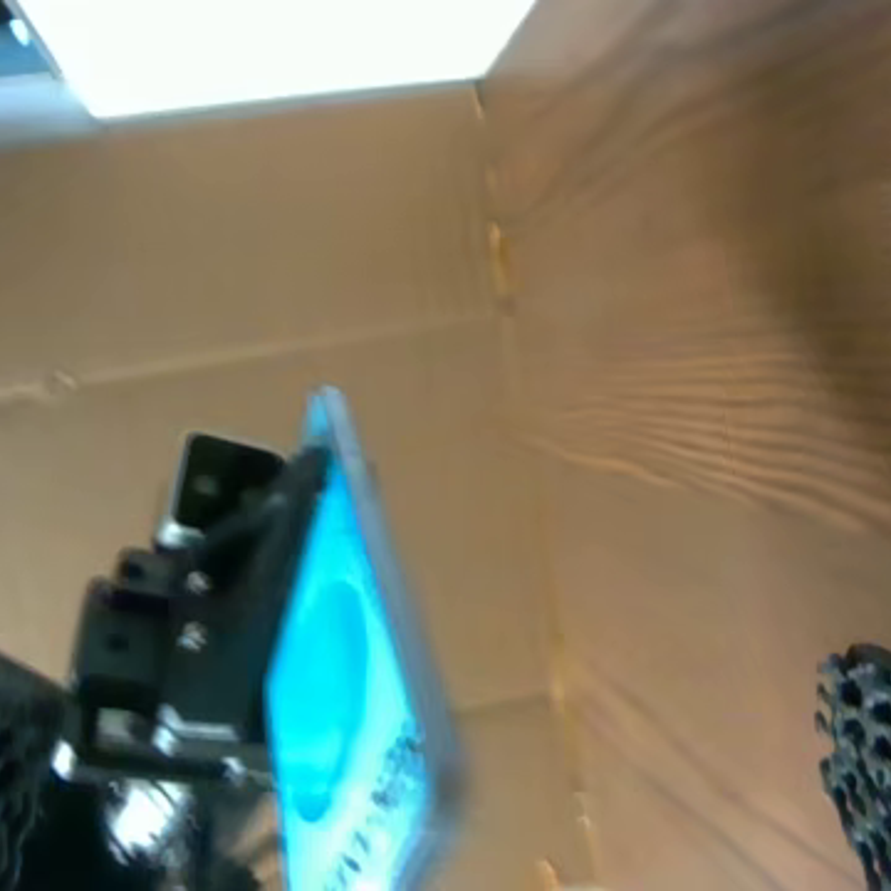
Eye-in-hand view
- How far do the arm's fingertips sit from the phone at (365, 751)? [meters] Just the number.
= 0.062
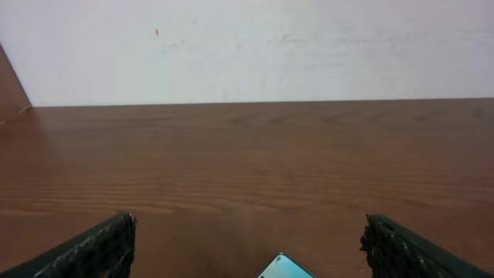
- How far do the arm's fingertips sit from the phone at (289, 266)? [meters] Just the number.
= 0.183
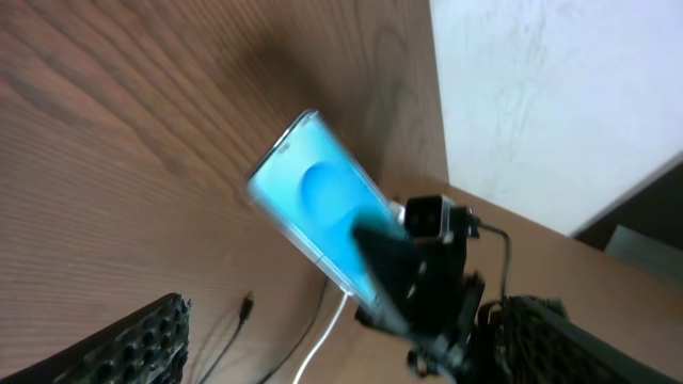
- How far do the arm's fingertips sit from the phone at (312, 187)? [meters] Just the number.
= 0.128
